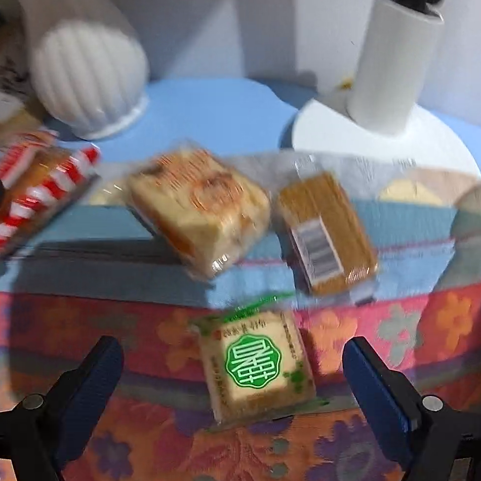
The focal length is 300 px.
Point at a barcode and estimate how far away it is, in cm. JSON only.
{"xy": [312, 241], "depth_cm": 14.4}
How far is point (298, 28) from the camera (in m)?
0.19
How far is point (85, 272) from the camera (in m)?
0.17
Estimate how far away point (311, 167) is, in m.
0.17
